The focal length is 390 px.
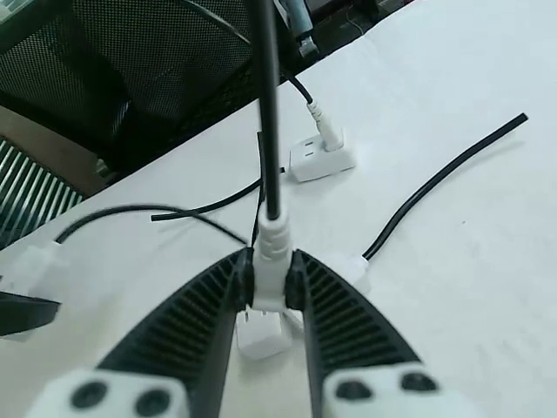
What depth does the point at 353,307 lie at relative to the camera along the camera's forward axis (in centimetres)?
10.5

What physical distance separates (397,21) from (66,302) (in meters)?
0.436

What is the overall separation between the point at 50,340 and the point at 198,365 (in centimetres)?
35.9

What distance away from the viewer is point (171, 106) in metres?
0.738

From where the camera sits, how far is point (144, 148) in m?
0.854

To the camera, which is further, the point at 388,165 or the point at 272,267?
the point at 388,165

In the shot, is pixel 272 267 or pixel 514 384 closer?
pixel 272 267

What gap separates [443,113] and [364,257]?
5.20 inches

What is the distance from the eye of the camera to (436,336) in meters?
0.208

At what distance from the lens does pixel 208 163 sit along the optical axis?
0.414 metres

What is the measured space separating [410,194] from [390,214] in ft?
0.064

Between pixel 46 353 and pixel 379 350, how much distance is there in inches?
14.89

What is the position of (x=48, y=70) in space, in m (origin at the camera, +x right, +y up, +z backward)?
(-0.372, 0.217, -0.614)

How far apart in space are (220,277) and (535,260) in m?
0.174

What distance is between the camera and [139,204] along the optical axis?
43.2 centimetres

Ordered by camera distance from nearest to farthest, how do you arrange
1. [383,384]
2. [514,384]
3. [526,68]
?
1. [383,384]
2. [514,384]
3. [526,68]

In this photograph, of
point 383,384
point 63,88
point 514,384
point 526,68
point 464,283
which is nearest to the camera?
point 383,384

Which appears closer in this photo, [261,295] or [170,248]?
[261,295]

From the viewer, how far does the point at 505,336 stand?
19.3 centimetres

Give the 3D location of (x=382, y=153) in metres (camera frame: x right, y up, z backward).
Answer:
(0.074, 0.043, -0.304)

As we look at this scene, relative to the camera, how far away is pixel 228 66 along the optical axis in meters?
0.704

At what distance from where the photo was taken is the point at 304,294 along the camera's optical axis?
4.66 inches

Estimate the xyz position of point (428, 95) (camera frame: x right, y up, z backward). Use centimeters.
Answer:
(11.4, 9.2, -31.7)
